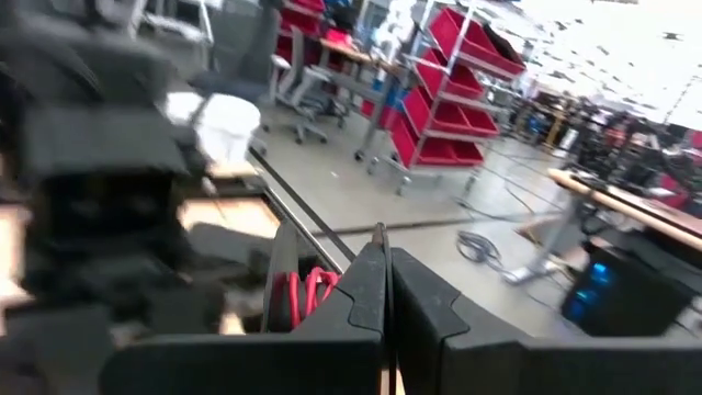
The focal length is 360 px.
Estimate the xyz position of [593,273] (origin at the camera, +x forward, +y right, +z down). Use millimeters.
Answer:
(2038, 1393, 428)

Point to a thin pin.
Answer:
(380, 233)

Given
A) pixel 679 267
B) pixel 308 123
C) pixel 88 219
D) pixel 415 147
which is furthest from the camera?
pixel 308 123

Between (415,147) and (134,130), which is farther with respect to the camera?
(415,147)

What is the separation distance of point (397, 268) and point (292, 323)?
4.2cm

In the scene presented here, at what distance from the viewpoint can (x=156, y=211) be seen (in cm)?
15.7

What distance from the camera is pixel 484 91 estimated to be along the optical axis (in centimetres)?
332.6

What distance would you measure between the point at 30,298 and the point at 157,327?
4.4 centimetres

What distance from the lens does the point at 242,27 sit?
284.6 cm

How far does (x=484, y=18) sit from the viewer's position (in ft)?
10.275

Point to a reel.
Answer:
(307, 295)

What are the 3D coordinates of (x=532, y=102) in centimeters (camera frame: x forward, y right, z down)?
(534.8, 271.5, -146.7)

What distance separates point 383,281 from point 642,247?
8.220 feet

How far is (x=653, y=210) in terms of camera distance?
1.823 metres

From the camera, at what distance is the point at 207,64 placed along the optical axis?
3.000 metres

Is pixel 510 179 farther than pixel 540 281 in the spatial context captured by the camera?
Yes

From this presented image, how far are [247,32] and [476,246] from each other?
2.457m

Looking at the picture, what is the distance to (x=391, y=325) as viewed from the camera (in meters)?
0.088

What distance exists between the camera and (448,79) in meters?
2.895
